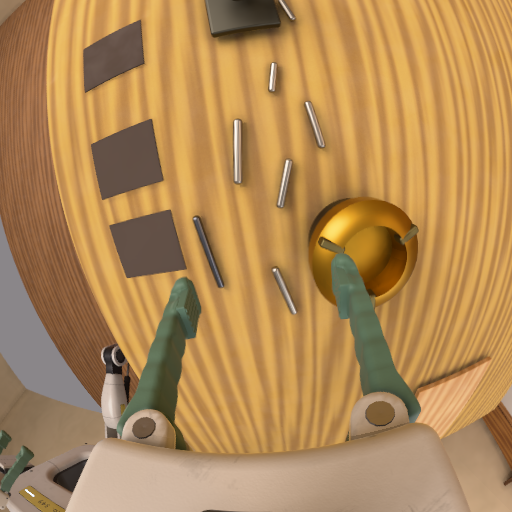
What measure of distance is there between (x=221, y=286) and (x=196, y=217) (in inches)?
4.07

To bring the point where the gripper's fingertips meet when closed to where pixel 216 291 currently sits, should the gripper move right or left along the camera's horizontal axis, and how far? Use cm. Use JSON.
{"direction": "left", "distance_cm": 6.4}

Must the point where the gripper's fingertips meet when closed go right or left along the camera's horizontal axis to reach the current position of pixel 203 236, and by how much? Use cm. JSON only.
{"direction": "left", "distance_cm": 7.5}

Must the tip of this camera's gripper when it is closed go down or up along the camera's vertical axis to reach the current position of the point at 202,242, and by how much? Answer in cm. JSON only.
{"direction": "up", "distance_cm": 4.0}

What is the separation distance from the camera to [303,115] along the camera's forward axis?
0.860 feet

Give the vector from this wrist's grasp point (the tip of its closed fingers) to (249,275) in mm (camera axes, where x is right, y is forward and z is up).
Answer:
(-15, 167, -5)

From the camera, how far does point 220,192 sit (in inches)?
11.86

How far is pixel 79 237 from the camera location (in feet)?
1.079

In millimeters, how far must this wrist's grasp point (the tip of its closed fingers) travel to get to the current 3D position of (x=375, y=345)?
101

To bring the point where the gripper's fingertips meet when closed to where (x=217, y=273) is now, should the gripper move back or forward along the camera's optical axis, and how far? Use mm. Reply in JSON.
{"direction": "forward", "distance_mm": 156}

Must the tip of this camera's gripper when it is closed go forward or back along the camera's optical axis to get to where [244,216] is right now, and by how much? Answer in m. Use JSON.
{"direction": "forward", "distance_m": 0.137}

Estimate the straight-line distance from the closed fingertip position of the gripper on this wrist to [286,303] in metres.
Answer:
0.181

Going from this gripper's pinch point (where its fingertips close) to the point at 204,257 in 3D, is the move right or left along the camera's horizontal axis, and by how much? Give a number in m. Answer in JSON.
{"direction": "left", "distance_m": 0.078}

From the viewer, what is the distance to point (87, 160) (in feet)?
0.932

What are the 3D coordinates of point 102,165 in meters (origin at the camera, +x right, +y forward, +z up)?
(-0.224, 0.285, 0.132)

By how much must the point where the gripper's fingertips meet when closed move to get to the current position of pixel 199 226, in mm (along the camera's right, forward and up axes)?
(-79, 132, 61)

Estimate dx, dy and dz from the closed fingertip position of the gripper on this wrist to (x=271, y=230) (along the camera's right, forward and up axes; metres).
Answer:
(0.015, 0.142, 0.056)

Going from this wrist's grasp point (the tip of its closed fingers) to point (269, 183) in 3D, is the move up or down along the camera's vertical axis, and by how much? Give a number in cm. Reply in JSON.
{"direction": "up", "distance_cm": 11.4}
